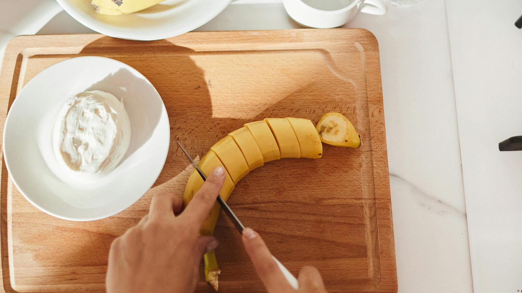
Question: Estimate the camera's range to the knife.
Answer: 0.368 meters

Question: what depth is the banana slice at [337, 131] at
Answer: 0.402 meters

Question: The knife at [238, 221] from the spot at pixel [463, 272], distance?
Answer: 0.232 meters

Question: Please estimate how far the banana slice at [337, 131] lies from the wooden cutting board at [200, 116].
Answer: 0.132 meters

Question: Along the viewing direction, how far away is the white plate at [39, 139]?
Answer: 0.399 meters

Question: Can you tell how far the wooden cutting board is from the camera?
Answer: 0.424 meters

